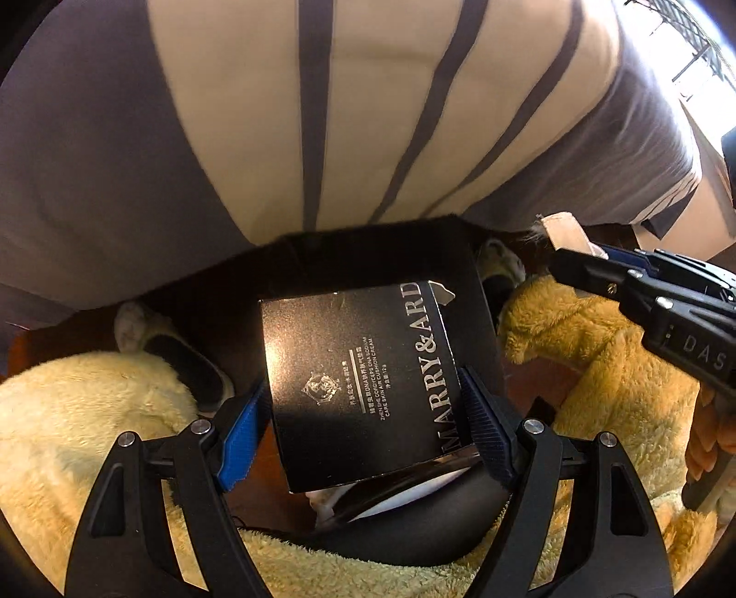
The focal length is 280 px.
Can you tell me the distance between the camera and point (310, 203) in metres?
0.160

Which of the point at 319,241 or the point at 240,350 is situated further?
the point at 240,350

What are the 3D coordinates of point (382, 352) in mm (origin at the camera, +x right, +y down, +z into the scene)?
(5, 20, 100)

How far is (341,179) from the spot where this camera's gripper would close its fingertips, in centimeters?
10.0

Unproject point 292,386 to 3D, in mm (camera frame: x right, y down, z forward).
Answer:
(-26, 30, 90)

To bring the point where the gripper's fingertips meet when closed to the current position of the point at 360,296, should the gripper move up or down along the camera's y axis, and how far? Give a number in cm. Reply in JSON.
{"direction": "up", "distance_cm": 3.5}

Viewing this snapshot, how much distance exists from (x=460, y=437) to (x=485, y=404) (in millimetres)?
17

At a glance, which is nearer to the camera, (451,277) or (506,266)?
(451,277)

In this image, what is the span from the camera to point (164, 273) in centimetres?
17.8

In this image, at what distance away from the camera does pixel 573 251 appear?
4.38 inches

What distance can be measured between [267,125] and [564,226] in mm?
153

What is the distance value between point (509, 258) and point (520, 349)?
0.613 ft

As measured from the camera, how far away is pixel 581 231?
119mm

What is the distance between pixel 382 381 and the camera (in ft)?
0.313

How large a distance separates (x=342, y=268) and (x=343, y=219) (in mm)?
45

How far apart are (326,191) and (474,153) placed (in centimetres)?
8.9

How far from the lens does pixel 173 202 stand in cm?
10.6

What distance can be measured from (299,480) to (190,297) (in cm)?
41.4

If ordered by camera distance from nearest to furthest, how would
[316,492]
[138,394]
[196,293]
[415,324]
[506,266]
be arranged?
[415,324] < [138,394] < [316,492] < [196,293] < [506,266]

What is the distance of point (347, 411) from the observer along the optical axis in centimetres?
8.9

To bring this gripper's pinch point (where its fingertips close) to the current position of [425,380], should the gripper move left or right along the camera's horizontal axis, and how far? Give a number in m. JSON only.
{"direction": "right", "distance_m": 0.021}

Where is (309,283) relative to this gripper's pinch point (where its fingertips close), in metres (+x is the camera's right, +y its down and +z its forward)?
(-0.049, -0.045, 0.097)

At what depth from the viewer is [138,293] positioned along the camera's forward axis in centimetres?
19.2

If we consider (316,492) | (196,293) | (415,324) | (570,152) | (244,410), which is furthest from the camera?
(196,293)

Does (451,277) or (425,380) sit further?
(451,277)

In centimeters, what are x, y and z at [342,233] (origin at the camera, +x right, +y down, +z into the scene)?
(-2.3, -5.4, 24.0)

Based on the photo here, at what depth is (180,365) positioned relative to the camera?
12.28 inches
